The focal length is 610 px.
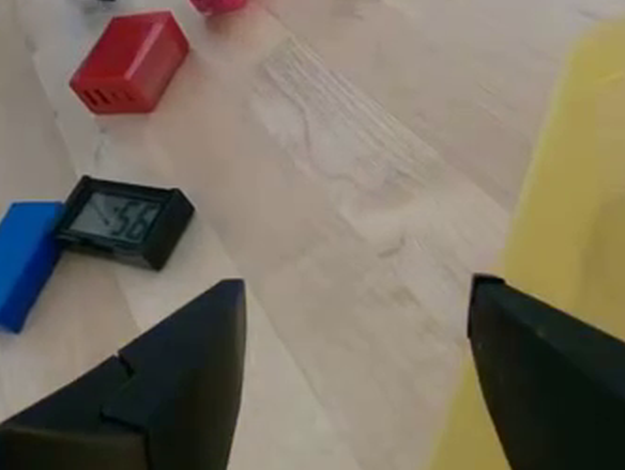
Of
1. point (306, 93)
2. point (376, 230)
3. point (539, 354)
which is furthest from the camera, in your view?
point (306, 93)

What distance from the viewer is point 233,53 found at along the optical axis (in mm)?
338

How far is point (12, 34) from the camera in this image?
0.452m

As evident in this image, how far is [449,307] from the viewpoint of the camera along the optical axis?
20.7cm

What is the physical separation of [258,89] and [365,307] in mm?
145

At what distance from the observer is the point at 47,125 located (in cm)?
35.9

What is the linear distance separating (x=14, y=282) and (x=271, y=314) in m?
0.121

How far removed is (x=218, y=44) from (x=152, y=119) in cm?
6.2

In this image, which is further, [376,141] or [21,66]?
[21,66]

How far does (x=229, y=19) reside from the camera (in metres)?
0.360

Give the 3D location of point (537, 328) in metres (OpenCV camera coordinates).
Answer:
(0.031, 0.013, 0.084)

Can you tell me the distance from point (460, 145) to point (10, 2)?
42.9cm

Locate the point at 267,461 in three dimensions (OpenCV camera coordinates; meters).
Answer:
(-0.015, 0.072, 0.198)

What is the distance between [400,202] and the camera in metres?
0.239

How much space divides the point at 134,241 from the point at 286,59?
0.129 meters

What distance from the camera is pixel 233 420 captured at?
9.4 cm

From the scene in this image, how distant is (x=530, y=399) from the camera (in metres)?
0.085

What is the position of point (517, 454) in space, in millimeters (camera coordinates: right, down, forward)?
(29, 31, 90)

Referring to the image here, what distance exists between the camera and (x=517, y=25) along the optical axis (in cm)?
27.4

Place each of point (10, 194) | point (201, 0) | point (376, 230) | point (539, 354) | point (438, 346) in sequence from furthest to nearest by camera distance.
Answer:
point (201, 0) → point (10, 194) → point (376, 230) → point (438, 346) → point (539, 354)

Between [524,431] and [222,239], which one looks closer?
[524,431]

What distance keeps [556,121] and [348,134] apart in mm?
126

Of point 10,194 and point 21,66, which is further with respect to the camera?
point 21,66
